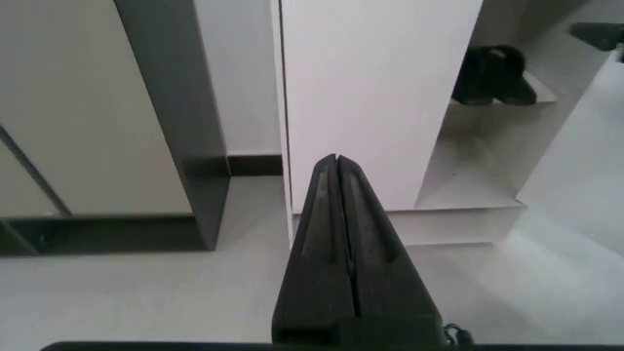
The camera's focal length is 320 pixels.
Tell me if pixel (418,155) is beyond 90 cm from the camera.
no
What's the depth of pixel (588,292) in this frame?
about 50.6 cm
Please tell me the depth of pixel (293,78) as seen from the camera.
about 33.3 cm
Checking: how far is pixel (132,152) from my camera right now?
about 39.3 cm
